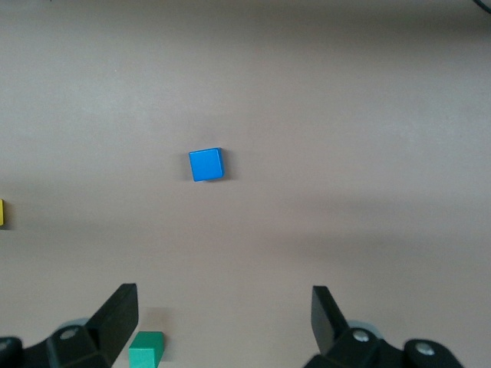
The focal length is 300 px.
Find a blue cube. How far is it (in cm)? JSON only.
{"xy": [206, 165], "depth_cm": 49.3}
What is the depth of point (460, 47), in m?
0.509
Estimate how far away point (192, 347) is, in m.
0.596
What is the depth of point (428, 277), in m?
0.568
